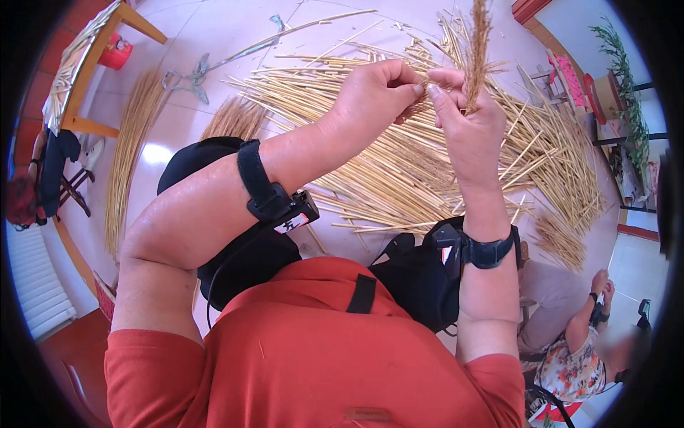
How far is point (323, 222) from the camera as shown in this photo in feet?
2.106

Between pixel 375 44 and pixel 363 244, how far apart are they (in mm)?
675

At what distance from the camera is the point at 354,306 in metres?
0.266

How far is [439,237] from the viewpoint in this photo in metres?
0.239

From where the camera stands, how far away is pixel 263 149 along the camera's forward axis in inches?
6.93

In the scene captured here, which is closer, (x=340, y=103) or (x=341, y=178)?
(x=340, y=103)

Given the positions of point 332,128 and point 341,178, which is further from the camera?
point 341,178

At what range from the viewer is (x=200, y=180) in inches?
6.37

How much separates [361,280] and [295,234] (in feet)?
1.229

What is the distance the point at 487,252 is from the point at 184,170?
37.5cm

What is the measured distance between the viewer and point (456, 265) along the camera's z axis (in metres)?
0.243

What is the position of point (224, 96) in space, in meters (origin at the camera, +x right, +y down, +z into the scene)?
(-0.397, -0.366, 0.601)

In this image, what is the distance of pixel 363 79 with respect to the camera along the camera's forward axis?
0.553ft

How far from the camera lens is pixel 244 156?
0.171 m

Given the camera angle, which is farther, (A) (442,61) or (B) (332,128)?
(A) (442,61)

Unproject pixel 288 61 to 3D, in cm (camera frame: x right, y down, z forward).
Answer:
(-17.5, -47.8, 60.4)

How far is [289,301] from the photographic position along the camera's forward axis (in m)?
0.243

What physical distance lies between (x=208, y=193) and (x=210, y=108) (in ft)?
2.141

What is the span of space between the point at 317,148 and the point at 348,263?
0.829ft

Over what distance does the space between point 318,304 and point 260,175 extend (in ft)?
0.568

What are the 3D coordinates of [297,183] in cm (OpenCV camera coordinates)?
(-3.8, -1.8, 19.0)
